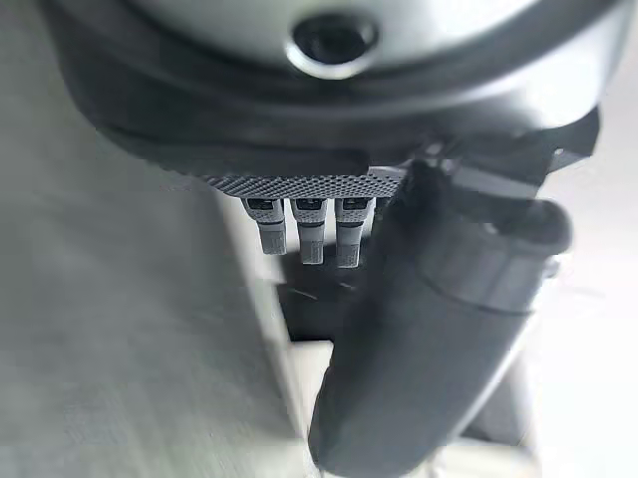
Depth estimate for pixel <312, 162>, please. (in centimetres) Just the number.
6.6
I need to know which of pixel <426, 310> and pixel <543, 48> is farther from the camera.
pixel <426, 310>
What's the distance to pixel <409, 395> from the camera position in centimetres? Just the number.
7.9
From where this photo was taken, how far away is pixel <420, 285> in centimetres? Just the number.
6.8
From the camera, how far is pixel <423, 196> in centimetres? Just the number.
6.3
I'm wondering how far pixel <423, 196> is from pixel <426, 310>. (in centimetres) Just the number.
2.6
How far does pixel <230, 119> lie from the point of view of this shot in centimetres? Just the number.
6.1
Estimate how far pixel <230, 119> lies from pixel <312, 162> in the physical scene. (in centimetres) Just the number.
1.8
